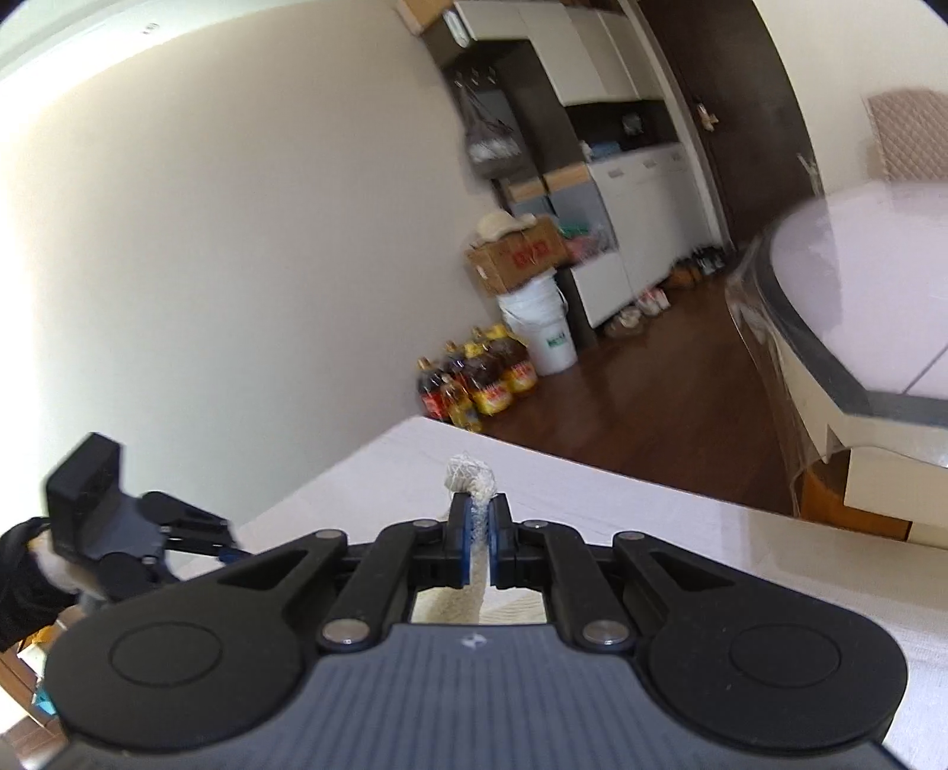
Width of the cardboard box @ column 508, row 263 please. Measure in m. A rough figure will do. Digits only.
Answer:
0.2
